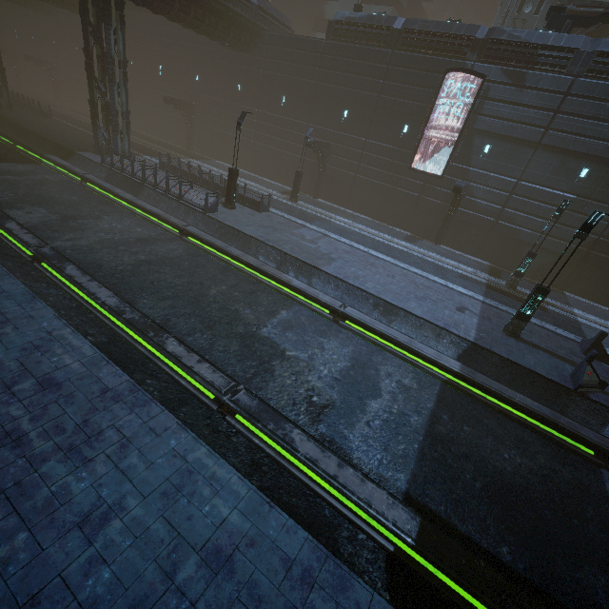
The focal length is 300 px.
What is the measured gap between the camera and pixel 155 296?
11836 mm

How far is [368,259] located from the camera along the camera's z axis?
709 inches

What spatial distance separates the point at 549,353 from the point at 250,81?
109 feet

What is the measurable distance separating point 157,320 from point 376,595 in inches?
374

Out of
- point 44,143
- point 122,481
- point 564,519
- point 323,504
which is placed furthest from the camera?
point 44,143

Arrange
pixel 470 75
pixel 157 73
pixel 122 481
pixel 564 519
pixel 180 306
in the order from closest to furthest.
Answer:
pixel 122 481 → pixel 564 519 → pixel 180 306 → pixel 470 75 → pixel 157 73

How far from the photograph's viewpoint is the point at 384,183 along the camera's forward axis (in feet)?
86.1

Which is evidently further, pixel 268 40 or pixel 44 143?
pixel 268 40

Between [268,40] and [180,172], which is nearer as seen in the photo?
[180,172]

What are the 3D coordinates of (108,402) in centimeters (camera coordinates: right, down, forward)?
(-413, 207, 641)

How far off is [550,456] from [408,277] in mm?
9926

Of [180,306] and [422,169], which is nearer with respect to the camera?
[180,306]

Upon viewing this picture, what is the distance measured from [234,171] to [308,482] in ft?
57.9

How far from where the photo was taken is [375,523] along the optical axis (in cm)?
643

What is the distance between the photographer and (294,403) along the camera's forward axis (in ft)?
29.3

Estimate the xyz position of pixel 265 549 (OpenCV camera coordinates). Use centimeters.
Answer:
(-63, 393, 489)

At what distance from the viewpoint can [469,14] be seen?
2093 inches

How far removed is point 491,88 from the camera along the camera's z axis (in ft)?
67.3

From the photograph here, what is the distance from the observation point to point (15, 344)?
23.3 feet

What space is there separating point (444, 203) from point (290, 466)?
78.0ft

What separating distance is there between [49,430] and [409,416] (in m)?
9.04

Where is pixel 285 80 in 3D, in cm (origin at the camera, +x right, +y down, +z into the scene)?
(-169, -2039, 2770)

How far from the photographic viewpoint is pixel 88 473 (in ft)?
17.1
